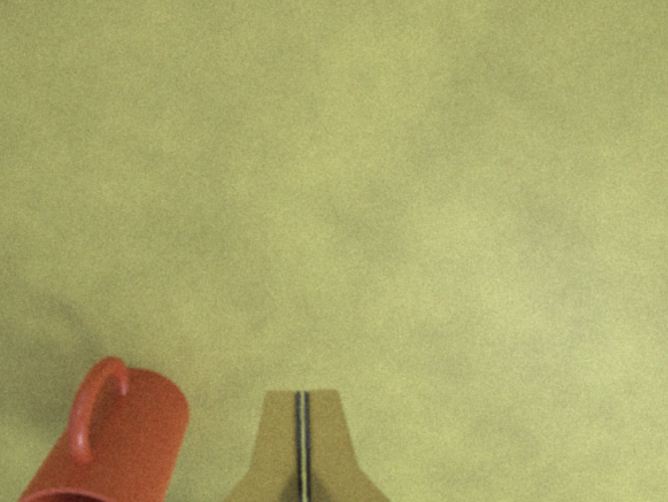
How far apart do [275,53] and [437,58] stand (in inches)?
3.45

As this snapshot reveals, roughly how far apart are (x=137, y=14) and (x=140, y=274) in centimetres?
14.9

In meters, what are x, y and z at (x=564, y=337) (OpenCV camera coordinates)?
(0.155, 0.059, 0.325)

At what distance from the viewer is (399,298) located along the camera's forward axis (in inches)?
12.08

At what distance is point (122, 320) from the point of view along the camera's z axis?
29.8cm

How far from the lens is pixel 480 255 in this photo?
0.985ft

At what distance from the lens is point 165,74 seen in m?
0.25

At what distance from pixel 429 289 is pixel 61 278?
23.8 cm

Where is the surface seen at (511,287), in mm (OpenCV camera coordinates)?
(114, 24, 310)

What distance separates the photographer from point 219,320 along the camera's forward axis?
0.30m

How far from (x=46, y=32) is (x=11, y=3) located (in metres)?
0.02

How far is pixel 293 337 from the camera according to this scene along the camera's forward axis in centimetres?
31.1

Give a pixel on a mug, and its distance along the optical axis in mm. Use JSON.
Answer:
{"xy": [105, 470], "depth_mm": 230}

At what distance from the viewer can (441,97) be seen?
26.6 centimetres

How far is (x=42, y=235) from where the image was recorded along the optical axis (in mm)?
275
